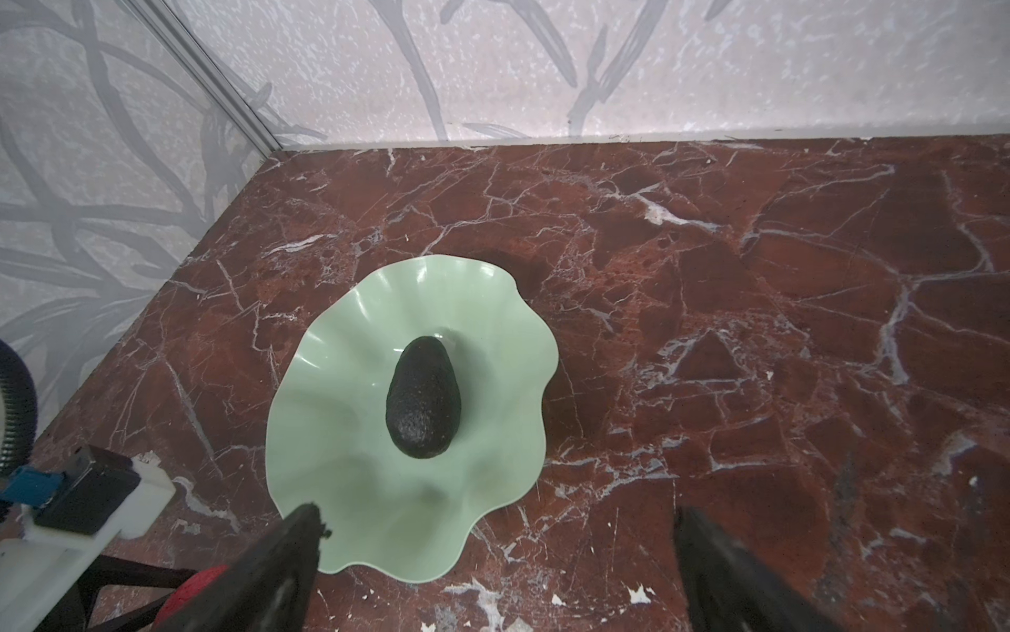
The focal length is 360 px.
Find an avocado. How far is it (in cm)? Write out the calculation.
Position in the image: (422, 398)
Endpoints: (423, 336), (423, 458)
Apparent size = 458 - 336 = 122 px
True size: about 9.0 cm
Depth = focal length * true size / apparent size = 360 * 9.0 / 122 = 26.6 cm
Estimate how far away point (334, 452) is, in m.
0.294
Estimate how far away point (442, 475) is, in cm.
28.1
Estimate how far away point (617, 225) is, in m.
0.355
